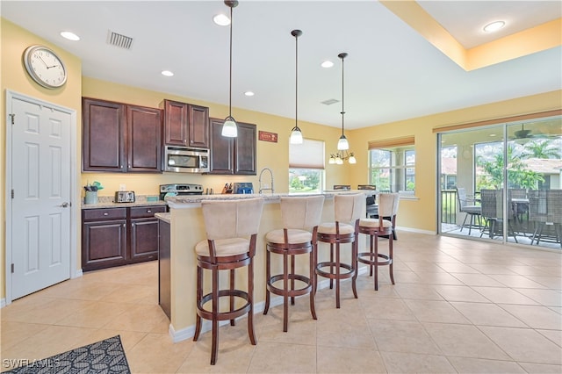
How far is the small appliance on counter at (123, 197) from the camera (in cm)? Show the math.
Endpoints: (114, 197), (135, 197)
Actual span ≈ 31.6 cm
Span in the image = 135 − 114 = 21 px
Focal length ≈ 260 px
Depth = focal length × actual span / span in the image = 260 × 31.6 / 21 = 391.2 cm
